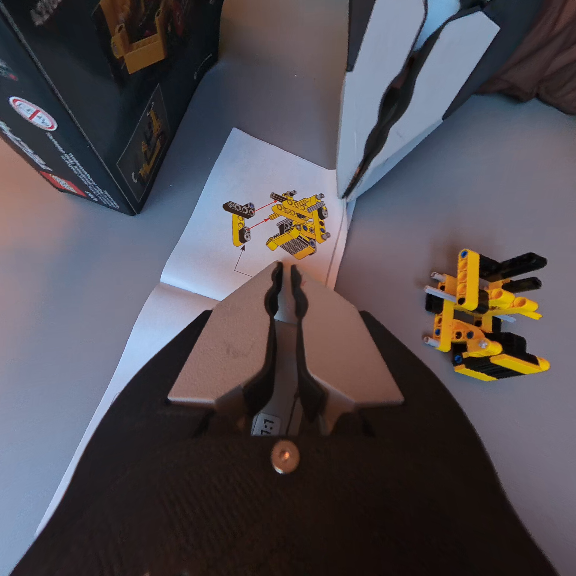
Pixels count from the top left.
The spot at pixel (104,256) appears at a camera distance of 5.3 inches.
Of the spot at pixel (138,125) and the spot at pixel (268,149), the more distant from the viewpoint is the spot at pixel (268,149).
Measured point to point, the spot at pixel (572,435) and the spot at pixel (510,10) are 10.4 inches apart.
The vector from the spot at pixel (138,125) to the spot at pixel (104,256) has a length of 2.8 inches.
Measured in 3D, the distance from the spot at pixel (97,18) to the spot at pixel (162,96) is 2.2 inches.
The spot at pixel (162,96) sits 5.2 inches from the camera.
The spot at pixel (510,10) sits 4.5 inches from the camera.
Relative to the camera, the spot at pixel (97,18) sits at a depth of 3.1 inches.
